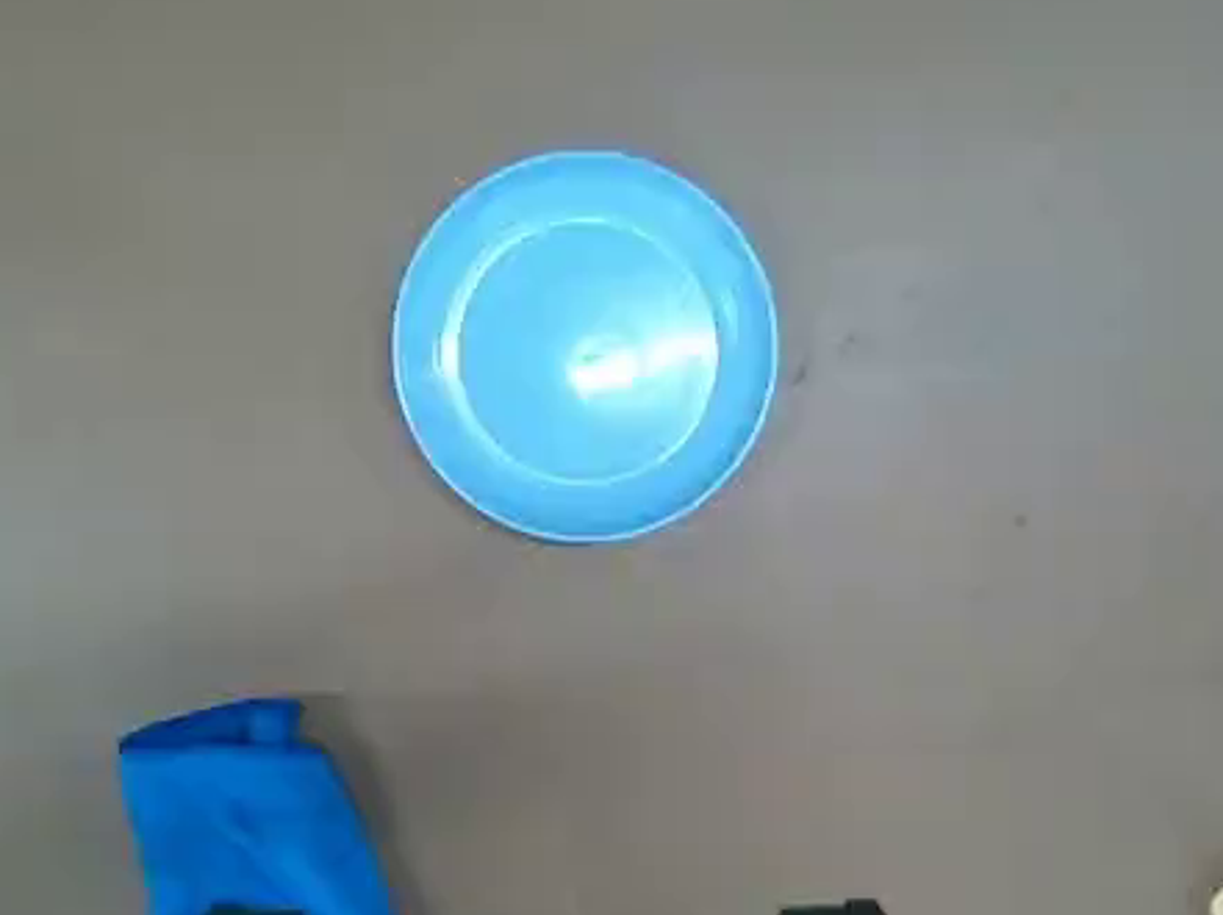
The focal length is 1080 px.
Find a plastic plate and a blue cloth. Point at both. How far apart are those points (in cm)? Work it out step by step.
Plastic plate: pixel (589, 345), depth ≈ 56.6 cm
Blue cloth: pixel (250, 841), depth ≈ 57.2 cm
Difference in the image plane ≈ 32.0 cm
Depth difference = 57.2 − 56.6 = 0.6 cm
Total distance = √(difference in the image plane² + depth difference²) = √(32.0² + 0.6²) = 32.0 cm
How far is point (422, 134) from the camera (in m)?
0.559
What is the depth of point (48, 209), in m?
0.564
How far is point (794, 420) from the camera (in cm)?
57.7
